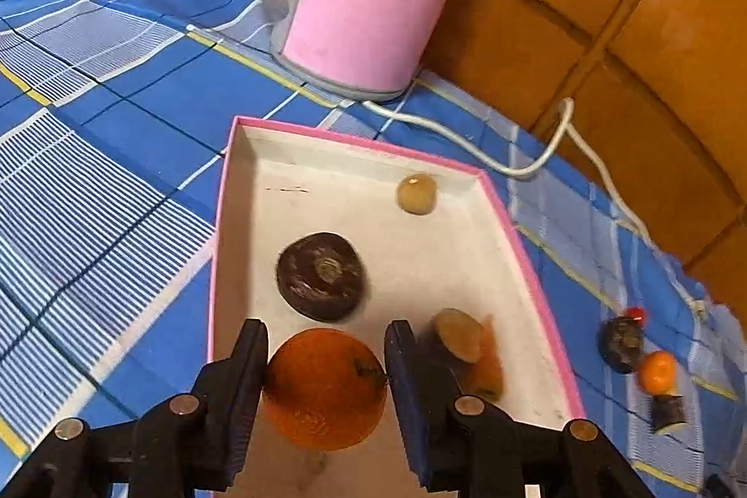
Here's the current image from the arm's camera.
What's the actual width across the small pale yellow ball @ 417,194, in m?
0.029 m

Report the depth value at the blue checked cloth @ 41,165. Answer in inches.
7.7 in

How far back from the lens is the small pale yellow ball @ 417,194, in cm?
25.4 cm

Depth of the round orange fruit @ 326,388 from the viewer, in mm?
98 mm

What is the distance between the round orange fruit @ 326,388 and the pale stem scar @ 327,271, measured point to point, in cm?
8.7 cm

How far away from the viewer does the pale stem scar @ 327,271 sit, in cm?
18.2 cm

